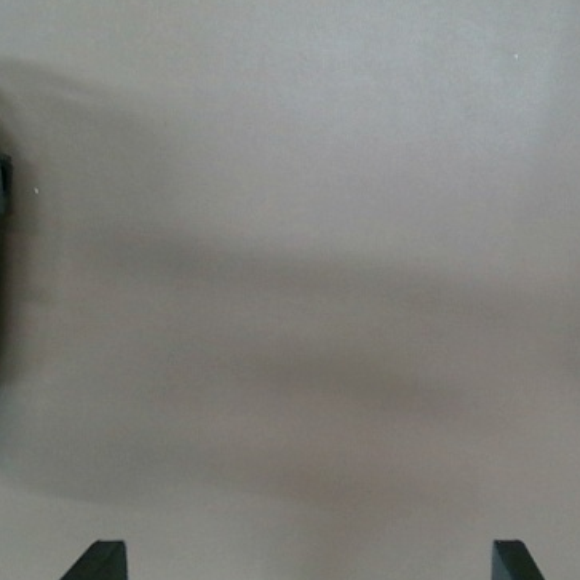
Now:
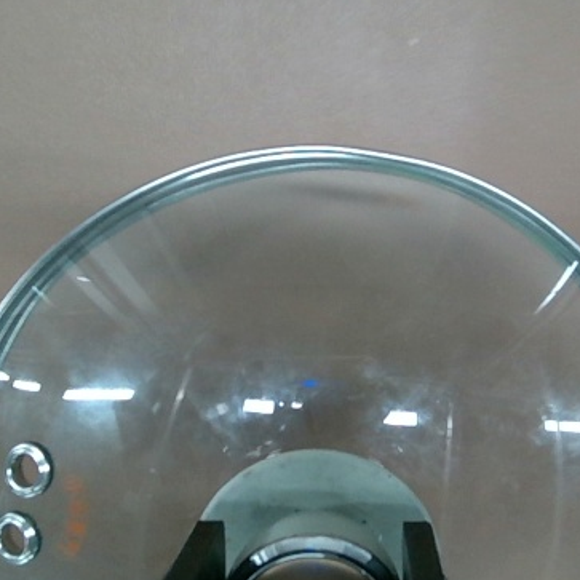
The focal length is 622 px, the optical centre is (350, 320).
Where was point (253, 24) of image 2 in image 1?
[430, 43]
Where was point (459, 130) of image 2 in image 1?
[541, 105]
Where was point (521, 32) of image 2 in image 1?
out of view
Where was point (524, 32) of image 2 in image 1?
out of view
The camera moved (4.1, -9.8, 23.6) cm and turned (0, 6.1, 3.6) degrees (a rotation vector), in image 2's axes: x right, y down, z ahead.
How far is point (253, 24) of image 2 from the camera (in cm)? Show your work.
In image 1: (430, 43)
Lens distortion: small
Corrected for the turn = (430, 43) rotated by (0, -6.1, -3.6) degrees = (346, 42)
Disparity in x = 346 - 253 = 93 px
Pixels from centre = 346 - 350 = -4 px
Depth = (focal length * move right - pixels from centre * move ahead) / disparity = (622 * 4.1 - (-4) * 23.6) / 93 = (2550.2 - (-94.4)) / 93 = 2644.6 / 93 = 28.4 cm
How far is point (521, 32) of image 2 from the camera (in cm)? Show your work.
In image 1: out of view, so can't triangulate
Estimated depth ≈ 28.6 cm
